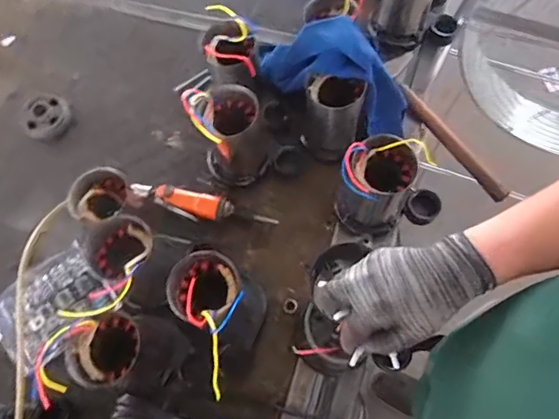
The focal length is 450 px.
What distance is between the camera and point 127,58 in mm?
919

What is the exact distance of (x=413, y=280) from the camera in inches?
17.02

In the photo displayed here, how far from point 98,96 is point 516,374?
2.765 feet

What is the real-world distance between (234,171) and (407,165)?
0.962 feet

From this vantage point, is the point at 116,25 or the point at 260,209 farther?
the point at 116,25

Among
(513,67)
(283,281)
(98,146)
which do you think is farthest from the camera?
(513,67)

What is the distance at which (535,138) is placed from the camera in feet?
4.436

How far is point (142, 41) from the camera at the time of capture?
3.057ft

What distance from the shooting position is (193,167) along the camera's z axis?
0.818 m

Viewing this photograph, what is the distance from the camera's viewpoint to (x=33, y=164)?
2.938 ft

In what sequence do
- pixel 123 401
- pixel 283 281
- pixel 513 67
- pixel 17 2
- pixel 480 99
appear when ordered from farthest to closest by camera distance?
pixel 513 67
pixel 480 99
pixel 17 2
pixel 283 281
pixel 123 401

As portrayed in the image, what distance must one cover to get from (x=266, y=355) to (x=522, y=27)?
1095 mm

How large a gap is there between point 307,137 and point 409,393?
911 millimetres

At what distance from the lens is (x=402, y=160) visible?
66.2 centimetres

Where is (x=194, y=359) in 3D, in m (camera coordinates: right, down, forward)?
(-0.131, 0.232, 0.690)

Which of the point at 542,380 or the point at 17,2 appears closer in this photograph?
the point at 542,380

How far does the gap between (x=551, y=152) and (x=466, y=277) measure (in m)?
1.167

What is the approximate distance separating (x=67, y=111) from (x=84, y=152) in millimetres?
89

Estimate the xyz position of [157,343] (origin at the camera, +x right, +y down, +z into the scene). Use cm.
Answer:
(-18.6, 20.5, 68.4)

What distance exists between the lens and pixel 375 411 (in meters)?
1.321

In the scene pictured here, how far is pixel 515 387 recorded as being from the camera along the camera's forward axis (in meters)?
0.380

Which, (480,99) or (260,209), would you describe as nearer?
(260,209)

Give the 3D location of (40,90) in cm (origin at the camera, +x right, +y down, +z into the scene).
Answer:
(-48.8, -24.4, 91.7)
